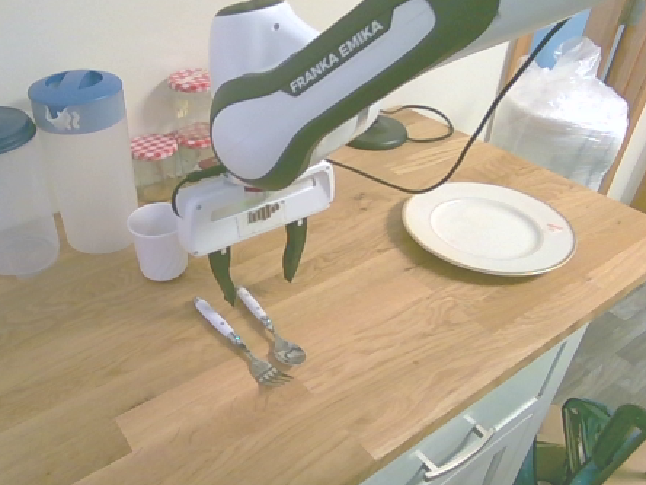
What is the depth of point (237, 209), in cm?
63.6
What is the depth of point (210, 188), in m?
0.61
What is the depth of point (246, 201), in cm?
63.8
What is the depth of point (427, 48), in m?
0.36
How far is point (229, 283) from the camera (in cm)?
69.1
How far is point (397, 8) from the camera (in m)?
0.36
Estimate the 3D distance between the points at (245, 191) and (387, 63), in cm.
27.7
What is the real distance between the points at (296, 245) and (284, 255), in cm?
2.8
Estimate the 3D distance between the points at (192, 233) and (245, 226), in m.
0.07
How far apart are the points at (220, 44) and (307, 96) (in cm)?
16.5
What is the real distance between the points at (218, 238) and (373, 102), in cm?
28.5
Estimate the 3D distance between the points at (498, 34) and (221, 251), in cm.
38.2
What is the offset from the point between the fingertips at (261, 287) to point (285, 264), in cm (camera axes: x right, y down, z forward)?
3.3, -3.0, 0.6
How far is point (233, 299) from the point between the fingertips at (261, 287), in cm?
4.9
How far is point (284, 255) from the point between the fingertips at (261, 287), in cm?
5.2
